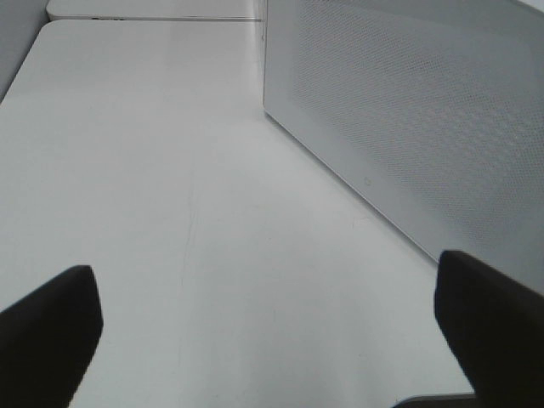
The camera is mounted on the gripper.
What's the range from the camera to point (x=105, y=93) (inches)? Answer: 22.1 in, roughly.
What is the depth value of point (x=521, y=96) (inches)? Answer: 10.5 in, roughly.
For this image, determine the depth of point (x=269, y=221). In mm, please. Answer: 431 mm or so.
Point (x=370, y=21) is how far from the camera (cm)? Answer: Roughly 33.8 cm.
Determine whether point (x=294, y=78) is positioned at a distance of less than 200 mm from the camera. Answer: no
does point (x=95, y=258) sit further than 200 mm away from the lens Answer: yes
